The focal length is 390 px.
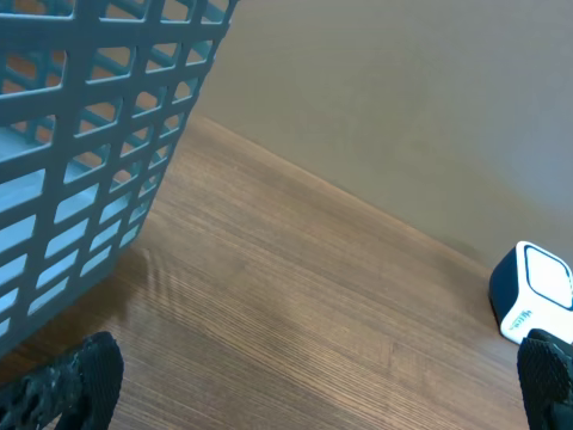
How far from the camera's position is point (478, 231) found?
590 millimetres

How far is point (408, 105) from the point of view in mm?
546

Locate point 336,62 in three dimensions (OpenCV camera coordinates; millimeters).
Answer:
(72, -219, 552)

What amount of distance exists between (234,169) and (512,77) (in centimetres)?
39.5

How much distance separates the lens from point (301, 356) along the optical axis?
1.049ft

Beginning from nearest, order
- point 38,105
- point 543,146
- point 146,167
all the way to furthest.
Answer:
point 38,105 < point 146,167 < point 543,146

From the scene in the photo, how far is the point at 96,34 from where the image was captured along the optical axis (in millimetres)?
136

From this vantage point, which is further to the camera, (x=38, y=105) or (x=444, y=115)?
(x=444, y=115)

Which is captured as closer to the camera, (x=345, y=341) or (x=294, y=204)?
(x=345, y=341)

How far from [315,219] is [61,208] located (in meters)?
0.350

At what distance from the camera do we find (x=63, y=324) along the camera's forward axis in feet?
0.881

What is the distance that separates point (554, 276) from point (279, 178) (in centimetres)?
39.3

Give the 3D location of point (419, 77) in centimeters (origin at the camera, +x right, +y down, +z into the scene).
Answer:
(18.7, -19.3, 52.7)

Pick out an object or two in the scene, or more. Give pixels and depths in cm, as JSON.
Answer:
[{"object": "scanner", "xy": [536, 293], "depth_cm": 44.1}, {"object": "basket", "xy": [48, 157], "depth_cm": 14.9}]

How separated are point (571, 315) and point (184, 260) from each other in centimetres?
45.1

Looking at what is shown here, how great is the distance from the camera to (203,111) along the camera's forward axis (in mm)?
640

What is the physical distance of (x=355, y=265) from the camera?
1.512ft

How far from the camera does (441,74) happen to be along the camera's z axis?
20.38 inches
